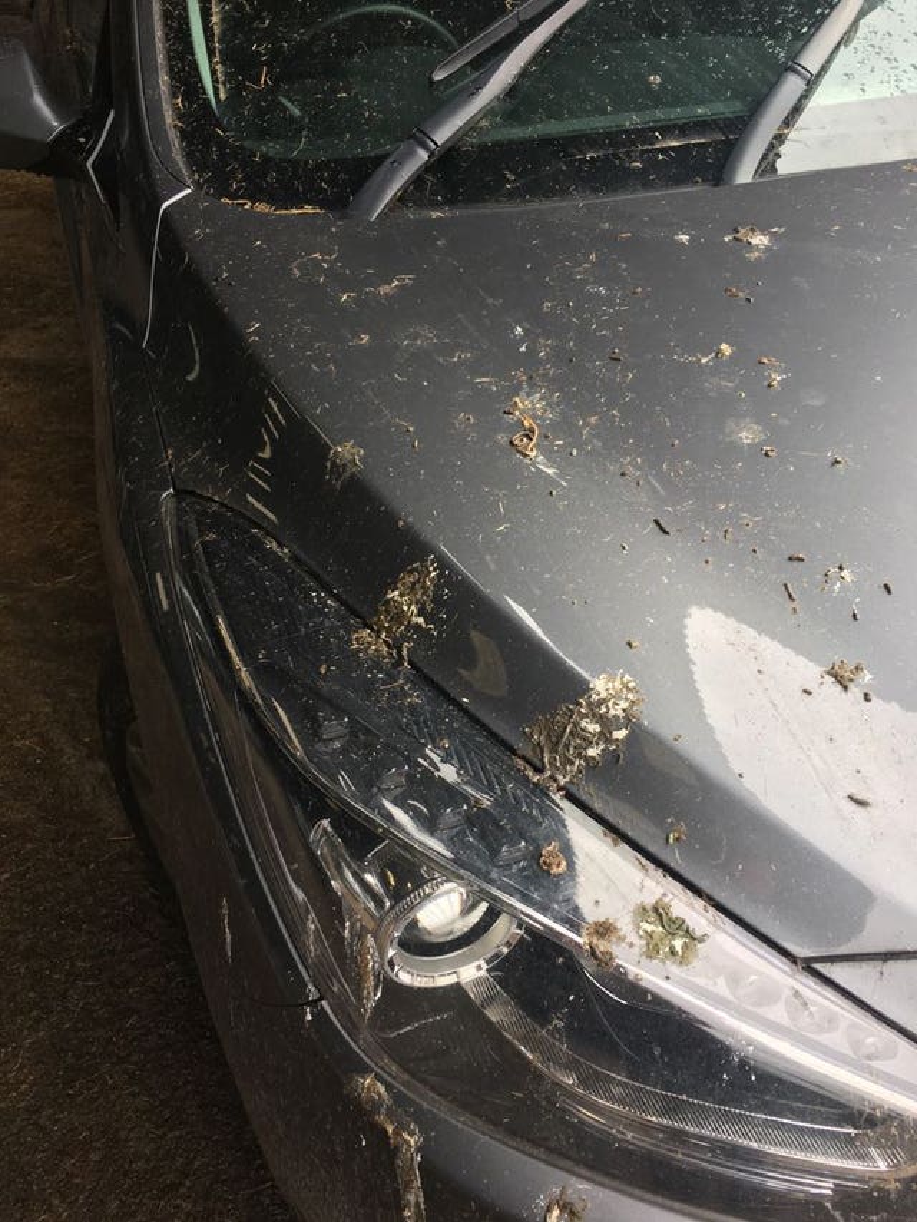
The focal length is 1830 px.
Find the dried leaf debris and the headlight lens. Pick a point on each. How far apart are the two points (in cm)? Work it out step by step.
Dried leaf debris: at (585, 729), depth ≈ 98.3 cm
Headlight lens: at (443, 936), depth ≈ 95.9 cm
Offset in the image plane ≈ 13.1 cm
Depth offset = 98.3 − 95.9 = 2.4 cm
Distance = √(offset in the image plane² + depth offset²) = √(13.1² + 2.4²) = 13.3 cm
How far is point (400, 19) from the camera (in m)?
1.326
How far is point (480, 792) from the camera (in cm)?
98.2
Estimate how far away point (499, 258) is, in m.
1.188
